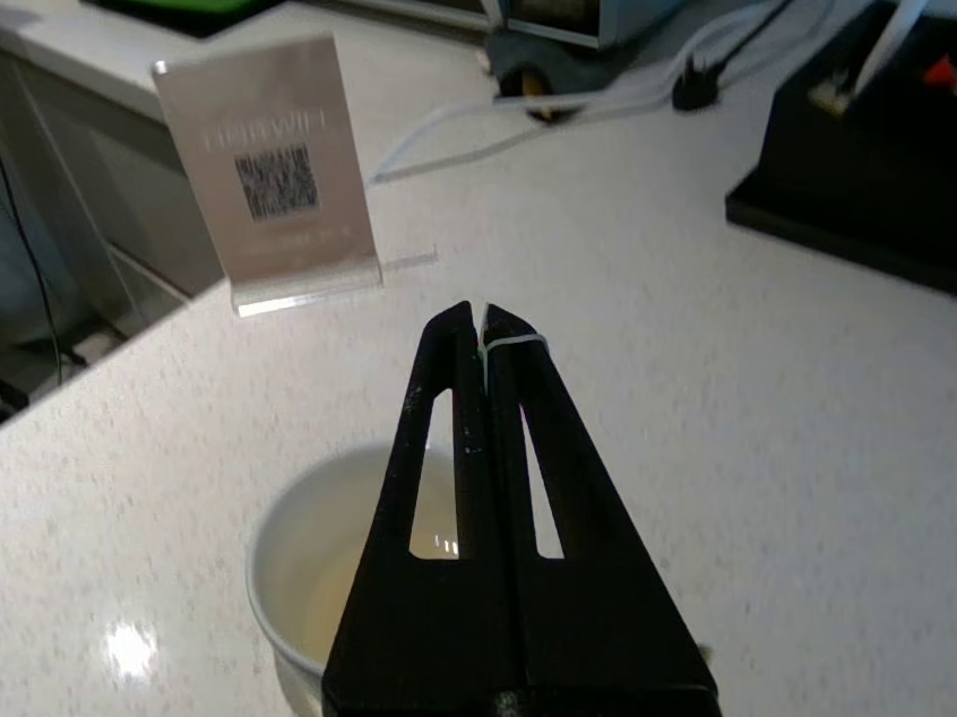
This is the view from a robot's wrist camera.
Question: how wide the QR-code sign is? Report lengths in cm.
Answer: 4.1 cm

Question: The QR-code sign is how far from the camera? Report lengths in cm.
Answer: 42.1 cm

